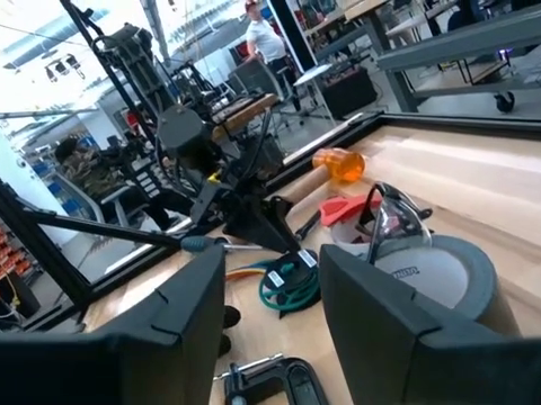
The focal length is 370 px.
**Question:** Guess how far the surface at (346, 137) is from the lens.
Options: 2.5 ft | 5.0 ft
**Answer:** 2.5 ft

**Question:** Camera distance of the surface at (116, 187)?
Options: 8.2 ft | 1.0 ft | 2.1 ft | 4.1 ft
**Answer:** 8.2 ft

**Question:** Between the surface at (454, 105) and the surface at (457, 34), which is nearer the lens?
Options: the surface at (457, 34) | the surface at (454, 105)
**Answer:** the surface at (457, 34)

**Question:** What's the distance to the surface at (431, 127) from the camera position?
Options: 0.9 ft | 3.2 ft | 1.4 ft | 2.1 ft
**Answer:** 2.1 ft

